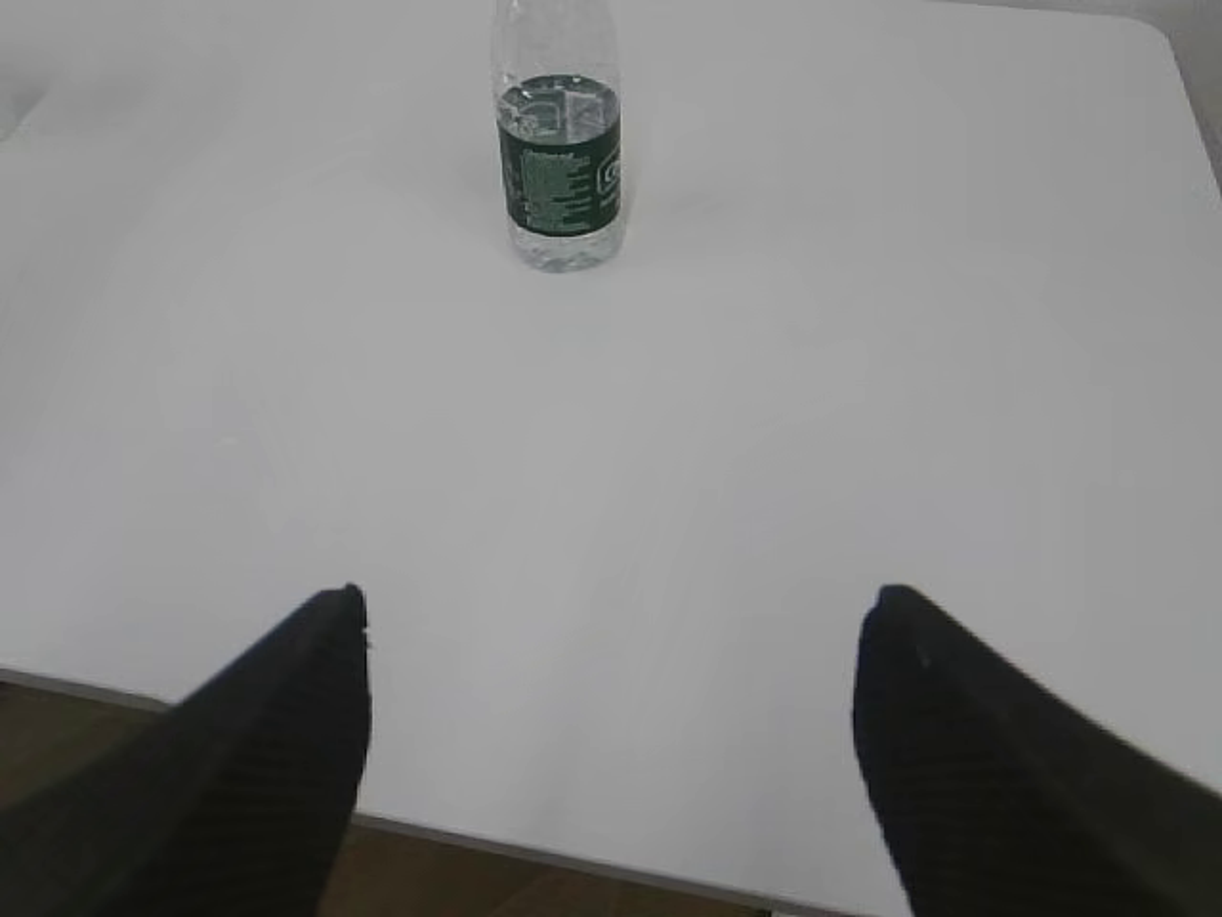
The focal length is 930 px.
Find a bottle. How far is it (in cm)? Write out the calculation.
Pixel: (560, 144)
Opposite edges: (499, 137), (621, 133)
Apparent size = √((621 − 499)² + (137 − 133)²) = 122 px
Real size ≈ 5.7 cm
Depth = focal length × real size / apparent size = 930 × 5.7 / 122 = 43.5 cm
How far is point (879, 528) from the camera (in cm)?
39.1
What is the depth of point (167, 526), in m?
0.39
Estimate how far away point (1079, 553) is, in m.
0.38
